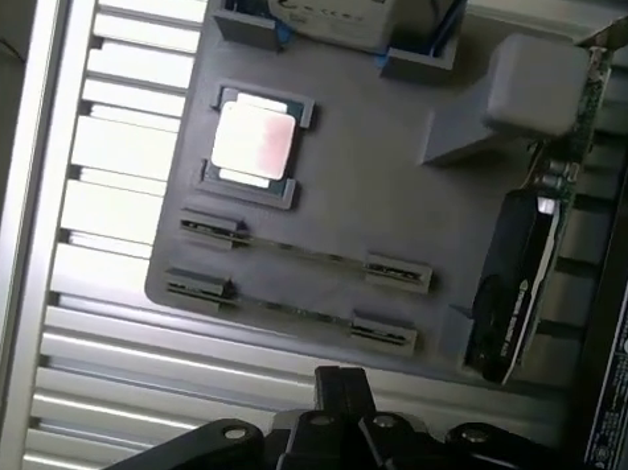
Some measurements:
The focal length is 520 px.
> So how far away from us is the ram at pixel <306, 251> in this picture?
30.6 cm
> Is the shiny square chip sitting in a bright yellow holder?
No, the holder around the shiny square chip is grey.
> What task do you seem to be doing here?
Handling or sorting computer parts
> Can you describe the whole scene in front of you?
A grey tray with moulded holders sits on a ridged, shiny metal surface, and it holds computer parts including a square chip and two thin sticks standing on edge. A black card-like part stands at the right side, and part of a silvery device shows at the top. The dark jaws of your gripper reach in from the bottom.
